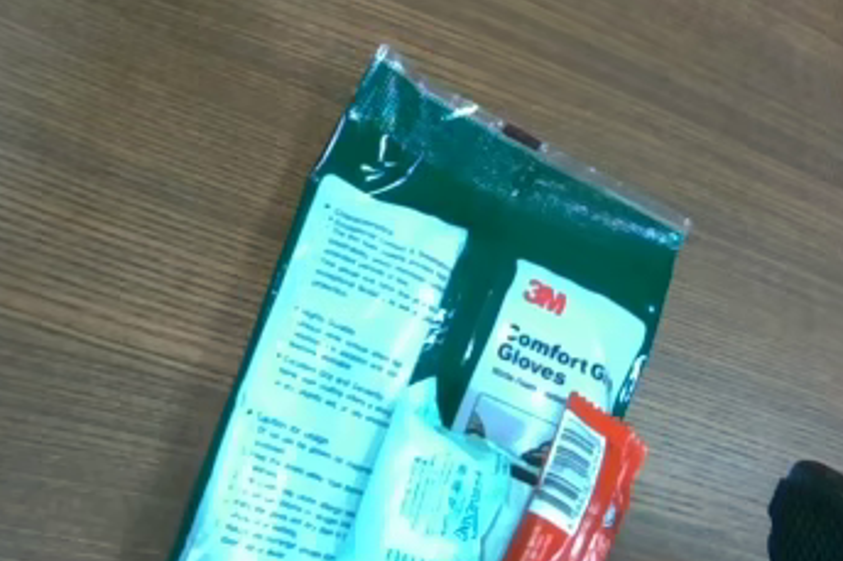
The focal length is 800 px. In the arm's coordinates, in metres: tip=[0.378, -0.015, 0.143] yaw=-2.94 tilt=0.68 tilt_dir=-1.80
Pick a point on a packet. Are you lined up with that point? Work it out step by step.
Packet: at (471, 275)
Going straight down, the gripper lands at: (189, 419)
Gap right in the image: about 0.088 m
Gap up in the image: about 0.045 m
Image right, in the arm's axes = (cos(yaw), sin(yaw)) = (cos(-2.94), sin(-2.94)) = (-0.980, -0.200)
Image up, in the arm's axes = (-sin(yaw), cos(yaw)) = (0.200, -0.980)
Move = gap right * image right + gap up * image up = 0.088 * (-0.980, -0.200) + 0.045 * (0.200, -0.980) = (-0.077, -0.062) m
New position = tip + move = (0.378, -0.015) + (-0.077, -0.062) = (0.301, -0.077) m
Length of the move = sqrt((-0.077)^2 + (-0.062)^2) = 0.099 m
Lined up (within 0.02 m)? 0.099 >= 0.02, so no
